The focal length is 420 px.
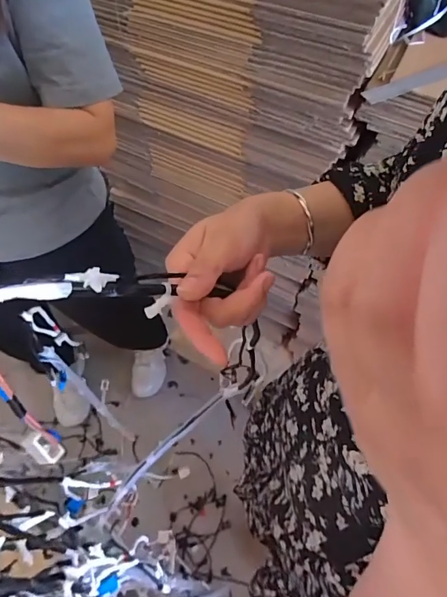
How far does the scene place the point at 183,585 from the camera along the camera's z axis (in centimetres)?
95.2

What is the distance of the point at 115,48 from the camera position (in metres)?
0.818

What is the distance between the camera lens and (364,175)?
414 millimetres

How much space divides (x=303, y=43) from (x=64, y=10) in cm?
38.9

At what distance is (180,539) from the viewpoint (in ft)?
4.146

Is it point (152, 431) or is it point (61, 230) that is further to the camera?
point (152, 431)

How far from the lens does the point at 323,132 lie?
0.739m

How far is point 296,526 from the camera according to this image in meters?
0.514

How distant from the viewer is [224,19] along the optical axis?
65.9 centimetres

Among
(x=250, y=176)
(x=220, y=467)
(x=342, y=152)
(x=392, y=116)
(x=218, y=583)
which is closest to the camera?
(x=392, y=116)

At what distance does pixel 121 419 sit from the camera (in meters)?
1.405

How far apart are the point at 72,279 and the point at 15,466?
986 mm

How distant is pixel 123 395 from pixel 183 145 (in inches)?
32.73

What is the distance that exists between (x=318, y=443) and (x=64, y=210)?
0.488 metres

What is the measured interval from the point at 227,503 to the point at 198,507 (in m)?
0.081

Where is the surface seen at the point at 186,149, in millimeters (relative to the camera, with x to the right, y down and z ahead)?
(-90, -373, 979)

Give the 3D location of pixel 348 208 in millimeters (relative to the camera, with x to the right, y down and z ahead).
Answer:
(122, -91, 401)

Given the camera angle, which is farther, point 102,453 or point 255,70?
point 102,453

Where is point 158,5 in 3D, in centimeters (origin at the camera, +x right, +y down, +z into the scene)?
(-12.2, -55.1, 69.7)

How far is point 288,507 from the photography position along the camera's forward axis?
0.563 metres

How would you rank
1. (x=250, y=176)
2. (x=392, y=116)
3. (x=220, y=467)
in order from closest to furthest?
(x=392, y=116)
(x=250, y=176)
(x=220, y=467)

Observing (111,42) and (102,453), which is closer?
(111,42)

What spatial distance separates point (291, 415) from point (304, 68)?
0.551 metres
